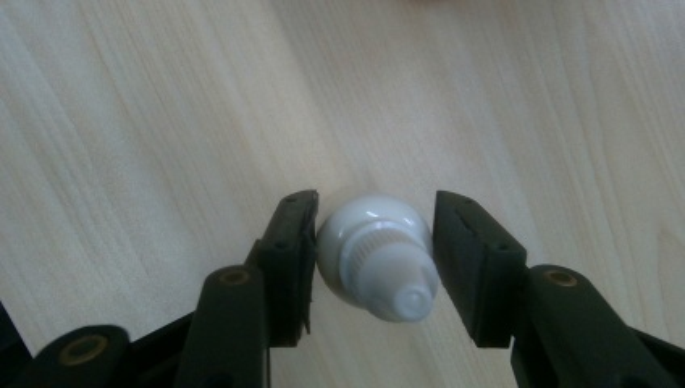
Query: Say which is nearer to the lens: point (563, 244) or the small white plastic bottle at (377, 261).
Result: the small white plastic bottle at (377, 261)
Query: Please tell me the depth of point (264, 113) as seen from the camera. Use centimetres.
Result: approximately 13.6 centimetres
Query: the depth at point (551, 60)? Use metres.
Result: approximately 0.144 metres
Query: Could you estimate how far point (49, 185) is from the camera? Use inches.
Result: approximately 5.2 inches
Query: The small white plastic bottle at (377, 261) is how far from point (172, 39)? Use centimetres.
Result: approximately 11.7 centimetres
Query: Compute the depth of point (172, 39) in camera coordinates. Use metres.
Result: approximately 0.131 metres
